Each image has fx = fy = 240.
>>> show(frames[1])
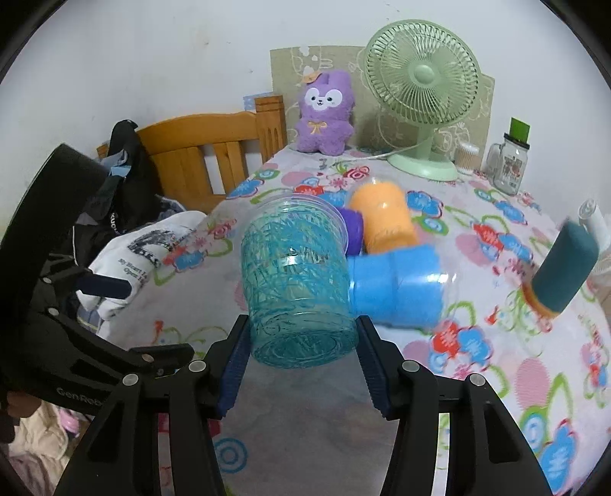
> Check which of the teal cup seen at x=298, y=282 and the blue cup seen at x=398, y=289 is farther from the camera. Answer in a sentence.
Out of the teal cup seen at x=298, y=282 and the blue cup seen at x=398, y=289, the one further from the camera is the blue cup.
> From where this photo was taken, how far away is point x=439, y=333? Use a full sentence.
The distance from the camera to point x=439, y=333 comes out to 17.5 cm.
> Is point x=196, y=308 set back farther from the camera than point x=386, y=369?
yep
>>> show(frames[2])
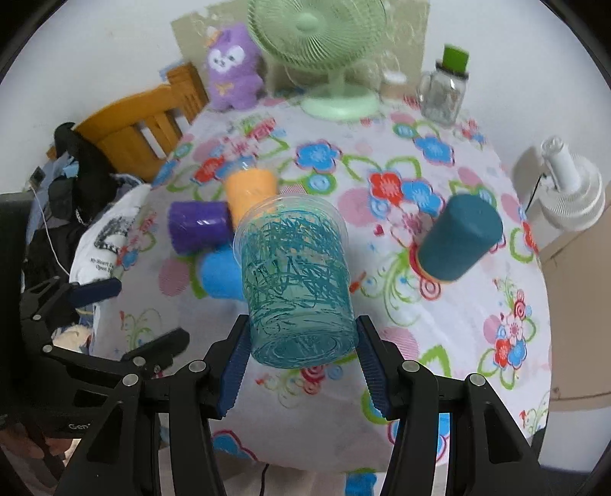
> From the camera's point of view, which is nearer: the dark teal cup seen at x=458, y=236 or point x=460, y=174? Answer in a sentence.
Measured from the camera, the closer of the dark teal cup seen at x=458, y=236 and point x=460, y=174 is the dark teal cup seen at x=458, y=236.
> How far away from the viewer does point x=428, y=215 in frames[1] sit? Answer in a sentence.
The z-distance from the camera to point x=428, y=215 in frames[1] is 30.8 cm.
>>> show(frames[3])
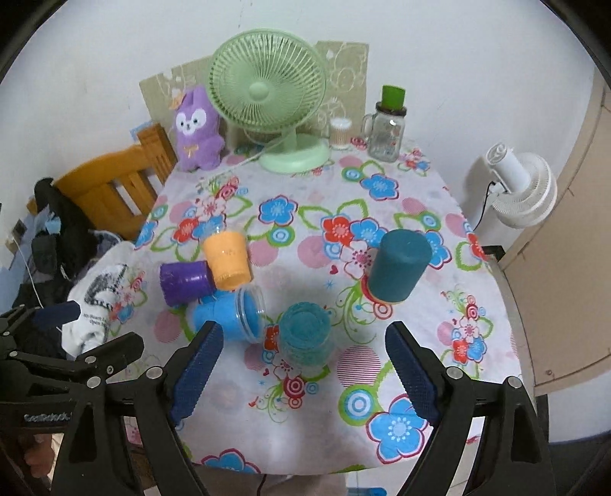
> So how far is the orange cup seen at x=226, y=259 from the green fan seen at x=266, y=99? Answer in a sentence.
Taking depth into account, the orange cup seen at x=226, y=259 and the green fan seen at x=266, y=99 are 27.2 cm apart.
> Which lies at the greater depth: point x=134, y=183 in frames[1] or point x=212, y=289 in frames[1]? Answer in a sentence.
Of the two, point x=134, y=183 in frames[1] and point x=212, y=289 in frames[1], the farther is point x=134, y=183 in frames[1].
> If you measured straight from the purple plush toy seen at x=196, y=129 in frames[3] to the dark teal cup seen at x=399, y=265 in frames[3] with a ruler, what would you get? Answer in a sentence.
Measured point to point, the purple plush toy seen at x=196, y=129 in frames[3] and the dark teal cup seen at x=399, y=265 in frames[3] are 52.9 cm apart.
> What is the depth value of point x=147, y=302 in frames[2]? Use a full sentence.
The distance from the camera to point x=147, y=302 in frames[2] comes out to 27.3 cm.
